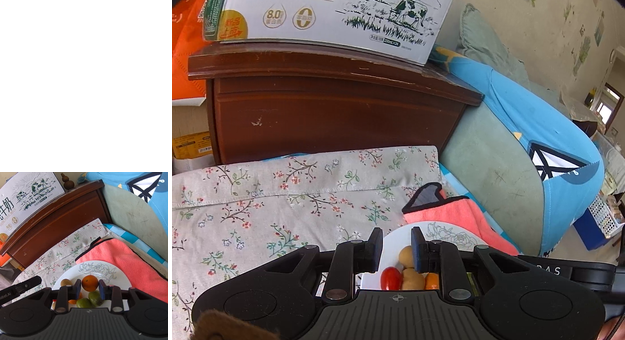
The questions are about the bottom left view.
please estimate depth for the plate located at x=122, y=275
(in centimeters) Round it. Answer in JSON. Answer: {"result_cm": 17}
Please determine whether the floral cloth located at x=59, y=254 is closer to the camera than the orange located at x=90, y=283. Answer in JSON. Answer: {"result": false}
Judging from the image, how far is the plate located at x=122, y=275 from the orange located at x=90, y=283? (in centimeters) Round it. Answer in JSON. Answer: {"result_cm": 8}
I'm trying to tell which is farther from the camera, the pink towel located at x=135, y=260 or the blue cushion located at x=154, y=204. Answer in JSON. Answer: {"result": "pink towel"}
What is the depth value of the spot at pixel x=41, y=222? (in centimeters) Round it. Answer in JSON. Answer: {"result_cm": 30}
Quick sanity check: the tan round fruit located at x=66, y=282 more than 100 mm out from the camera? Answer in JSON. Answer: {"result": true}
